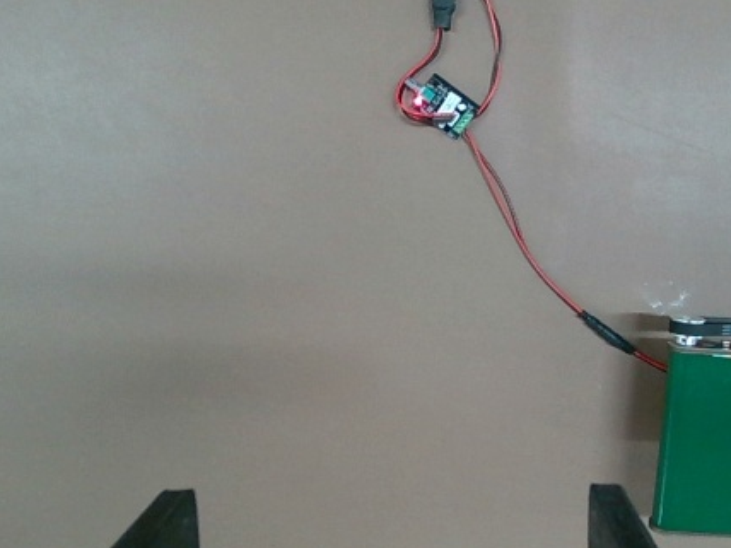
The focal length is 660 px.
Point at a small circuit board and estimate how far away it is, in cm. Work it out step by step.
Location: (439, 98)
Edges: (422, 89), (468, 124)
Size in the image = √((468 - 422)² + (124 - 89)²) = 58 px
True size ≈ 4.9 cm
Depth = focal length × true size / size in the image = 660 × 4.9 / 58 = 55.8 cm
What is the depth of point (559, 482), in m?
0.608
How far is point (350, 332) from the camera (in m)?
0.590
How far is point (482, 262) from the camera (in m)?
0.587
